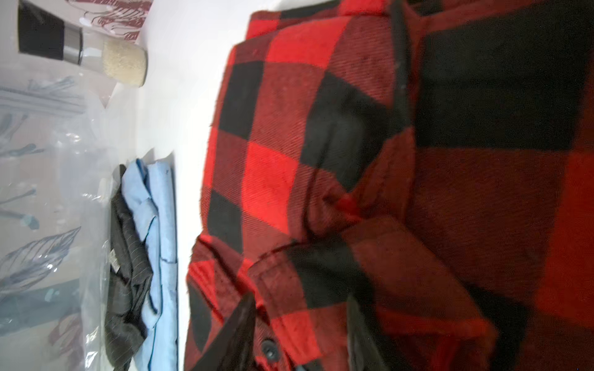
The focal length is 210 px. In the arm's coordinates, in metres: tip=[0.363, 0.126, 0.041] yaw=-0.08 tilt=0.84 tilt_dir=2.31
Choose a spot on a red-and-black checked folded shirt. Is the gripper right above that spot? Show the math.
Red-and-black checked folded shirt: at (289, 160)
Going straight down, the gripper lands at: (297, 302)
Gap right in the picture ~ -0.001 m
Gap up in the picture ~ 0.060 m
Picture right, in the arm's axes = (cos(yaw), sin(yaw)) = (cos(-0.08), sin(-0.08)) = (0.997, -0.080)
Picture up, in the arm's axes = (-sin(yaw), cos(yaw)) = (0.080, 0.997)
Move = gap right * picture right + gap up * picture up = -0.001 * (0.997, -0.080) + 0.060 * (0.080, 0.997) = (0.004, 0.060) m
Goal = tip + move = (0.363, 0.126) + (0.004, 0.060) = (0.367, 0.186) m
Length of the move = sqrt(0.004**2 + 0.060**2) = 0.060 m
Lined up (within 0.02 m)? 0.060 >= 0.02, so no
